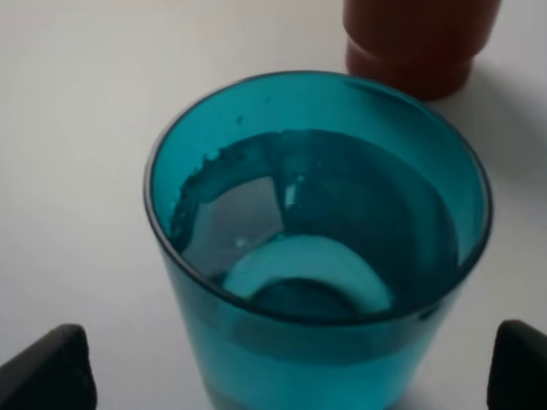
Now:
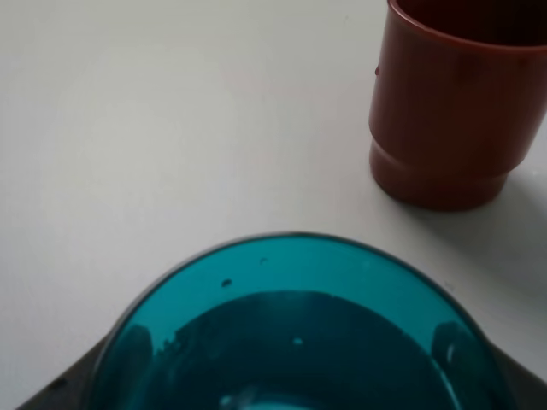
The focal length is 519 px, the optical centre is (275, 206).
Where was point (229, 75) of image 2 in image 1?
out of view
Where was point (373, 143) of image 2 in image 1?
[349, 41]
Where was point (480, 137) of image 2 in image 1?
[447, 20]
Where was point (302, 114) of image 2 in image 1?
[278, 23]
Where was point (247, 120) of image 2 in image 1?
[225, 32]
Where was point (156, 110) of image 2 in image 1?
[135, 27]
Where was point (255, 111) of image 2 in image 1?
[233, 23]
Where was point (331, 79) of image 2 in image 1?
out of view
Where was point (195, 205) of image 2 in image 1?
hidden
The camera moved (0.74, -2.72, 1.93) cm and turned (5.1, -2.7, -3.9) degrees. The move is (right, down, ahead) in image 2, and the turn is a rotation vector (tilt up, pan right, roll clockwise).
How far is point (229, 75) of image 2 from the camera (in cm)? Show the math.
Match in image 1: out of view, so can't triangulate
Estimated depth ≈ 33.0 cm
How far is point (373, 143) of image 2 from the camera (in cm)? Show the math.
Match in image 1: (349, 41)
Lens distortion: small
Without the rotation = (349, 41) rotated by (-5.1, 2.7, 3.9) degrees = (381, 96)
Disparity in y = 96 − 143 = -47 px
Pixels from centre = 96 − 206 = -110 px
Depth = (focal length × move down − pixels from centre × move ahead) / disparity = (519 × (-2.72) − (-110) × 1.93) / (-47) = (-1411.68 − (-212.3)) / (-47) = -1199.38 / (-47) = 25.5 cm
